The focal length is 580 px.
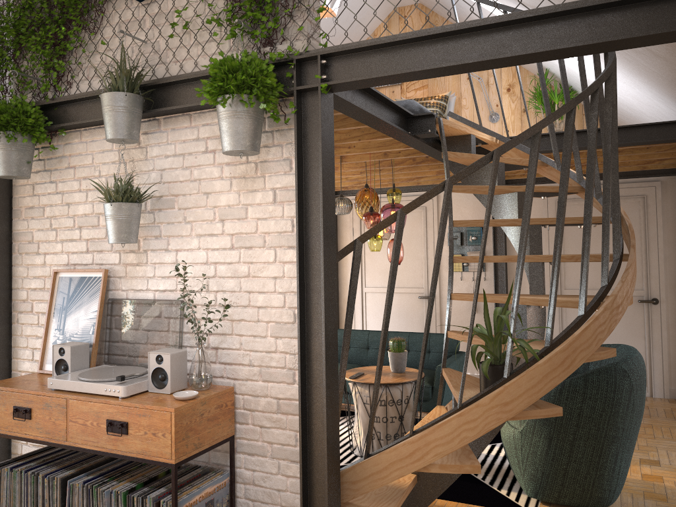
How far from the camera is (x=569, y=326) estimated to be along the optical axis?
109 inches

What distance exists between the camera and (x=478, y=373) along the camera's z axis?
23.1 feet

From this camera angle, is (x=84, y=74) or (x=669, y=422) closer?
(x=84, y=74)

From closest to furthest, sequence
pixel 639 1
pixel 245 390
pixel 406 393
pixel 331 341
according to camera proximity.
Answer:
pixel 639 1 → pixel 331 341 → pixel 245 390 → pixel 406 393

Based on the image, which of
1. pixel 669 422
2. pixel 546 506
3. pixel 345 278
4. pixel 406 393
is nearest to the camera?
pixel 546 506

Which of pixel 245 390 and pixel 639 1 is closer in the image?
pixel 639 1

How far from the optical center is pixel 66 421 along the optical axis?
273cm

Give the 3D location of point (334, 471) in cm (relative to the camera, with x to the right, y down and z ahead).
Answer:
(-2, 108, 261)

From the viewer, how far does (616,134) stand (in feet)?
10.6

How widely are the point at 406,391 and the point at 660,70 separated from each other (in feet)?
9.33

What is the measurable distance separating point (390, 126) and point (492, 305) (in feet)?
13.6

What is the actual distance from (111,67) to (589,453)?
3574mm

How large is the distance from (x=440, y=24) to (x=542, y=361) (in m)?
5.68

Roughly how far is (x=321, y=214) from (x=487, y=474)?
2.66 m

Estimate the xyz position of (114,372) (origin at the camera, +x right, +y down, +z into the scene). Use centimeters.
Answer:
(-110, 71, 289)

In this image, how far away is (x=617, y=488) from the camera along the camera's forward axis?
3539 mm

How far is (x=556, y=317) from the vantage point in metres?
6.66

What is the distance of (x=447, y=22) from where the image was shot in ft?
23.9

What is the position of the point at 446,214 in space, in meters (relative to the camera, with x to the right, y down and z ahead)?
(0.50, -0.07, 2.68)

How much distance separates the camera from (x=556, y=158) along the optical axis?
13.7ft

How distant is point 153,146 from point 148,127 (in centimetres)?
11

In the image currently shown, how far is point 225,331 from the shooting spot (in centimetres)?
291
